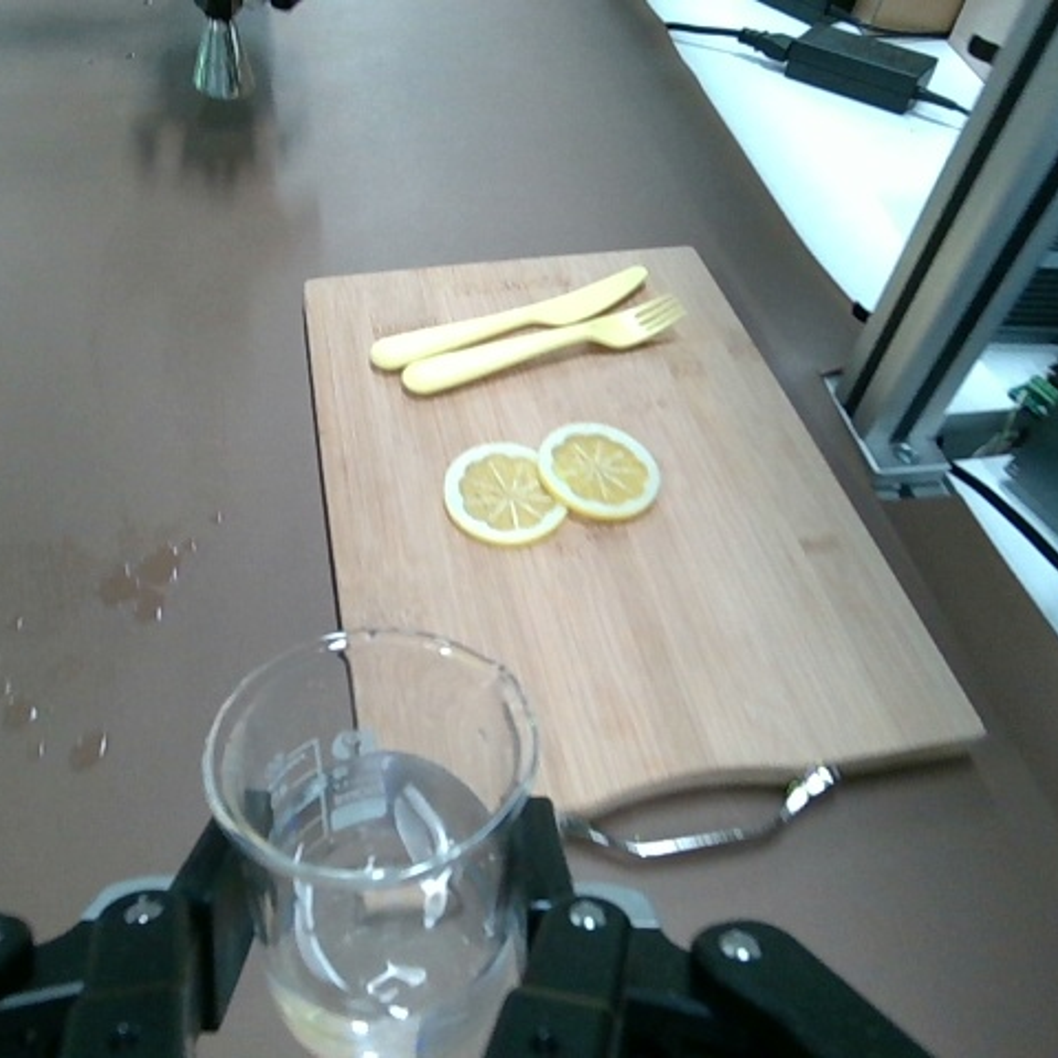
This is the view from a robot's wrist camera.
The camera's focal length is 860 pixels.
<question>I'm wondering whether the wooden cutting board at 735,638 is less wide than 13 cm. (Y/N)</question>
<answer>N</answer>
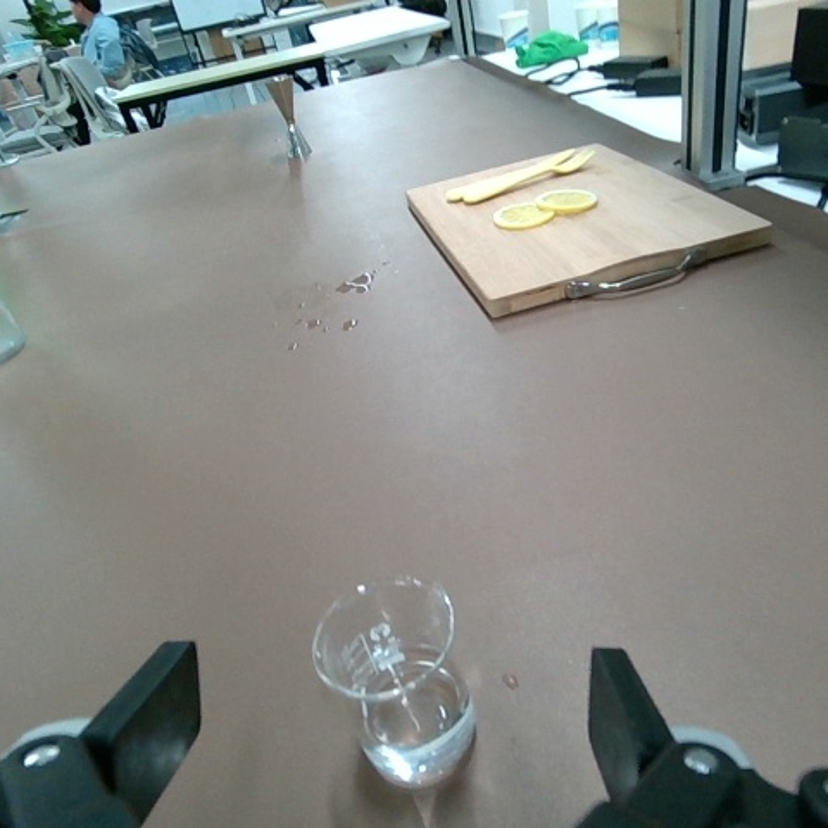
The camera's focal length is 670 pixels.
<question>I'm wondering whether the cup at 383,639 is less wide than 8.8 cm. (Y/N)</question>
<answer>Y</answer>
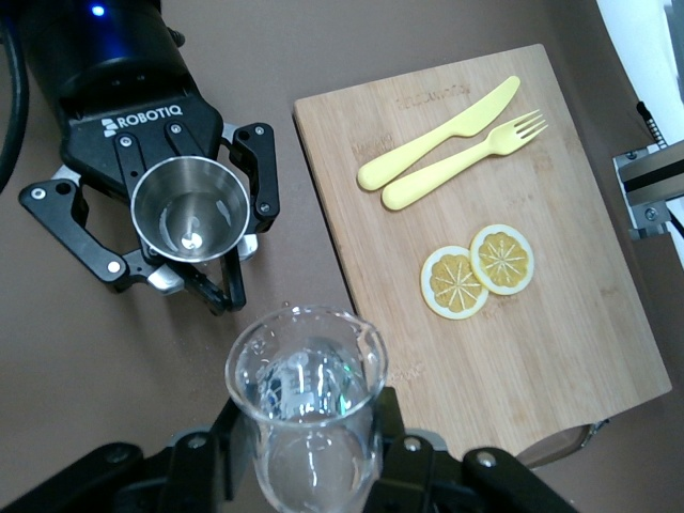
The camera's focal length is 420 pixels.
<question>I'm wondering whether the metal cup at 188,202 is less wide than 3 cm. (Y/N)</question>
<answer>N</answer>
